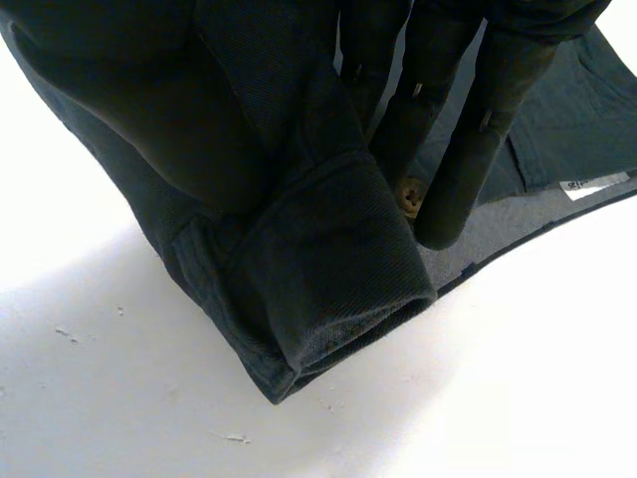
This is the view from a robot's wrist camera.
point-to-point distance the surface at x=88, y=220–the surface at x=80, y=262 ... 2 centimetres
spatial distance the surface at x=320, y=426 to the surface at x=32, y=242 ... 14 centimetres
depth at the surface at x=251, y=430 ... 16 centimetres
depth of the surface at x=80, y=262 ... 16 centimetres
